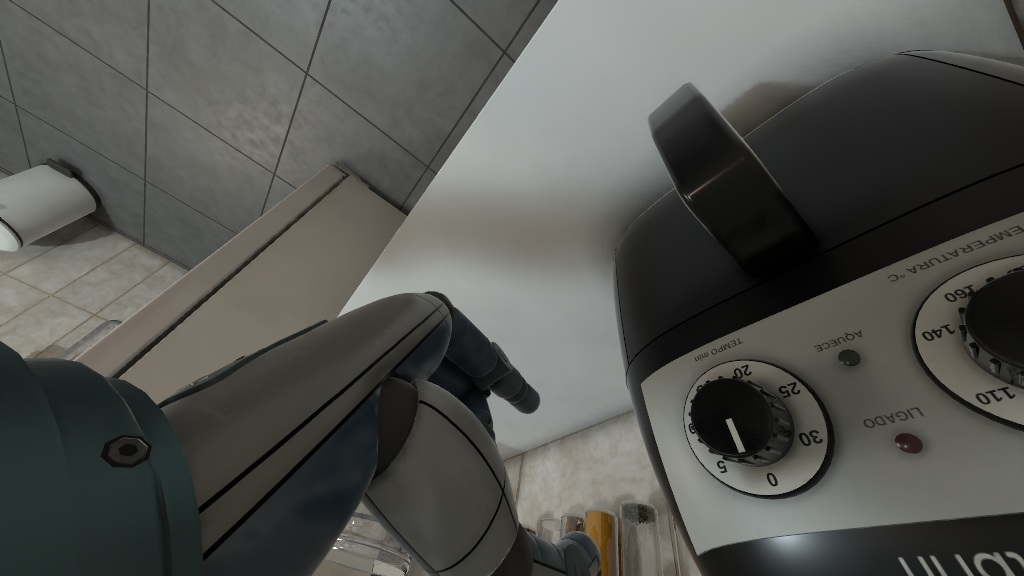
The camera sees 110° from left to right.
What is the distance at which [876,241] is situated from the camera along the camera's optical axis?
0.566 feet

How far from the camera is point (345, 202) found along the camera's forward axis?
1.338 meters

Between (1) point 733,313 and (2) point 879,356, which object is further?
(1) point 733,313

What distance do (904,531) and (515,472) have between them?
29.07 inches

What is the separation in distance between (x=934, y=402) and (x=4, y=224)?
259.6 cm

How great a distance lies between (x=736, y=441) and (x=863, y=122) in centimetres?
20.7

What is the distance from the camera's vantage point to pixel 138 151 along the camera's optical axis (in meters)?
1.546

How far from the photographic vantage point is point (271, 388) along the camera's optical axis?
0.061 metres

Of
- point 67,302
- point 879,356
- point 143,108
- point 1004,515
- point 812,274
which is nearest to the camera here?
point 1004,515

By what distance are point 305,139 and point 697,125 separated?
156.2 cm

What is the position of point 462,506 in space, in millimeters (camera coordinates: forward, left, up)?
(77, 10, -46)

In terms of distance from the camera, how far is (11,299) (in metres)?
1.547

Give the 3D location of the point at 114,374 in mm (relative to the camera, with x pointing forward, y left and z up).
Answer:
(728, 801, -174)

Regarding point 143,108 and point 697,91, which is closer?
point 697,91

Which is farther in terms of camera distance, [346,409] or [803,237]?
[803,237]

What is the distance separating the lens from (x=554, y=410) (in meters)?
0.668

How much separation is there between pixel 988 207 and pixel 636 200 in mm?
243

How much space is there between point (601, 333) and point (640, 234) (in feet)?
0.699

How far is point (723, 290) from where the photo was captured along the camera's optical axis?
8.78 inches

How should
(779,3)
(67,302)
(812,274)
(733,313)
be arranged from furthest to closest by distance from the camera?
(67,302) → (779,3) → (733,313) → (812,274)

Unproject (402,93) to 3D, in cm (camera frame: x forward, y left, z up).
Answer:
(122.2, 37.0, 65.8)

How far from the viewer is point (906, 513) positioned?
0.441 feet

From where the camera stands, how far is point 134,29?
4.005 feet
